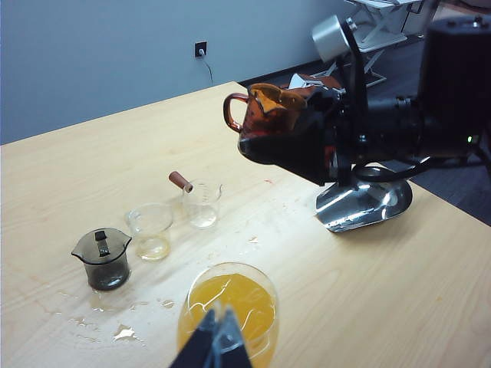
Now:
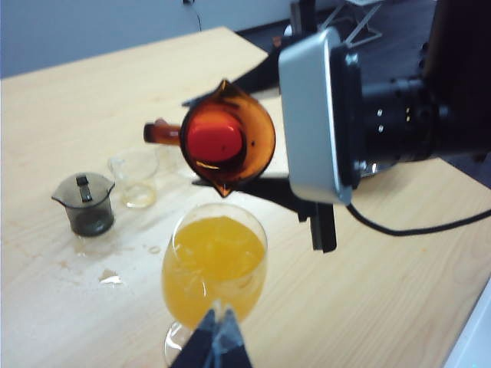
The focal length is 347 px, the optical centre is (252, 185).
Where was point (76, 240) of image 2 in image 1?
[93, 295]
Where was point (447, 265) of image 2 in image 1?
[464, 315]
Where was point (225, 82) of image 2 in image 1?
moved
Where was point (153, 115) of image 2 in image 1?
[168, 168]
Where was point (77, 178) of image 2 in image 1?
[96, 233]
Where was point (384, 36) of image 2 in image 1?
[389, 79]
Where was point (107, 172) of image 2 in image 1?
[124, 226]
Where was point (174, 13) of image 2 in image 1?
[187, 67]
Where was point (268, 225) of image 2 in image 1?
[280, 275]
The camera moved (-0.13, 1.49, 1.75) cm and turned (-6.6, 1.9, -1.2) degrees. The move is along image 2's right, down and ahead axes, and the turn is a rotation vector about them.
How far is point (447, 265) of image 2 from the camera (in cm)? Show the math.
Same point in image 1: (464, 315)
Lens distortion: small
Corrected for the turn = (464, 315) rotated by (6.6, -1.9, 1.2) degrees = (439, 273)
Disparity in x = 439 - 447 = -8 px, too small to triangulate
Estimated depth ≈ 50.0 cm
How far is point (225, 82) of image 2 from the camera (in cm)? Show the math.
Same point in image 1: it moved, so can't triangulate
Estimated depth ≈ 20.9 cm
